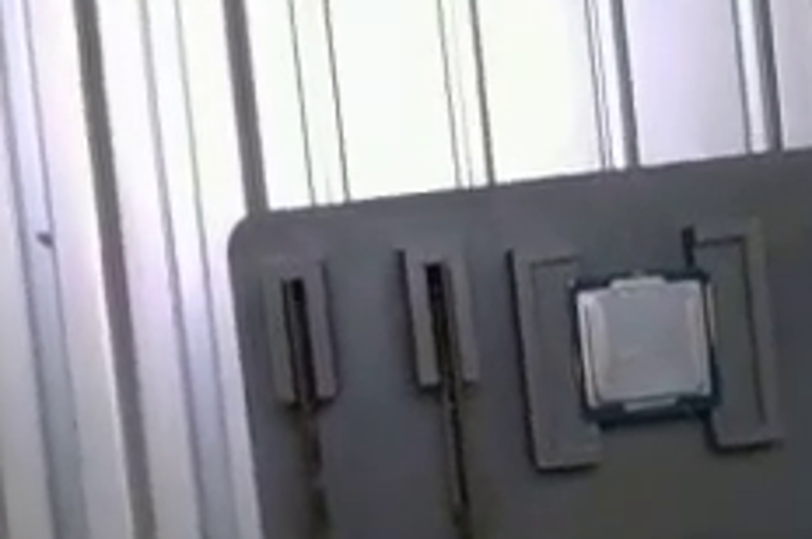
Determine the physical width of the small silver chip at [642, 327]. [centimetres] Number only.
3.3
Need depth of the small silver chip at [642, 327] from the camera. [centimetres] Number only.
35.3
